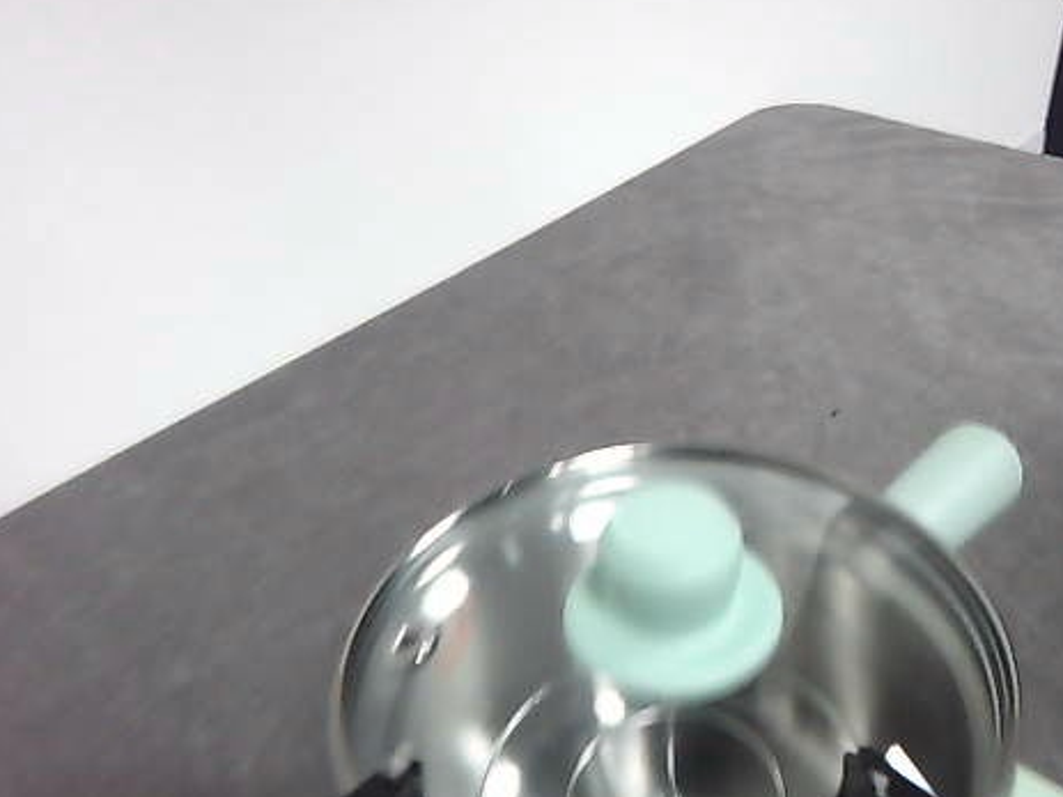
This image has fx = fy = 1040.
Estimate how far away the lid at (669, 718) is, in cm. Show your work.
True span ≈ 15.6 cm
Edges: (334, 718), (1013, 718)
Span in the image = 1013 - 334 = 679 px
Depth = focal length × true span / span in the image = 1040 × 15.6 / 679 = 23.9 cm
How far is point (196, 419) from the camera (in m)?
0.58
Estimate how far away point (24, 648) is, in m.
0.46
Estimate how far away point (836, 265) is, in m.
0.68
